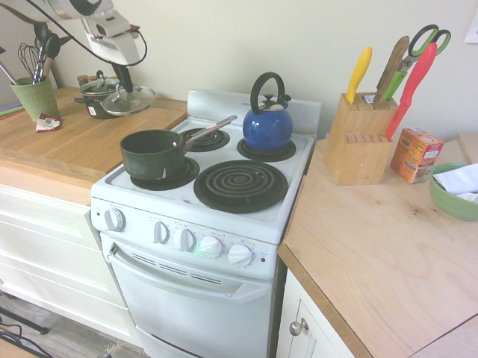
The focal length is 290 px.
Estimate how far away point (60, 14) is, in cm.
61.0
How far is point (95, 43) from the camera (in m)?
0.795
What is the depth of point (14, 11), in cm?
59.6
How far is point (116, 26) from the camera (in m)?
0.687
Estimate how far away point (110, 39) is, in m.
0.701
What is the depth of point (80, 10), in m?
0.601
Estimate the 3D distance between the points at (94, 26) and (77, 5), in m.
0.106
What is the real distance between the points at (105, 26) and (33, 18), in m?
0.141
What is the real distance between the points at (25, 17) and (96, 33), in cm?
14.2
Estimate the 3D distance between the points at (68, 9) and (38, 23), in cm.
10.0
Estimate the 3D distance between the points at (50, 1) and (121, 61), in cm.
18.9
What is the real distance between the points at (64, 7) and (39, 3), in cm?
5.0
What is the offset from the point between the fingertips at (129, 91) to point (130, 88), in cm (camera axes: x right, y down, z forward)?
0.7, -0.5, -1.2
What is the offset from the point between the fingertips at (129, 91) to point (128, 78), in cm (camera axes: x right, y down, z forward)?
1.0, -2.7, -3.3
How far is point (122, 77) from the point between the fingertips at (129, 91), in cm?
5.4
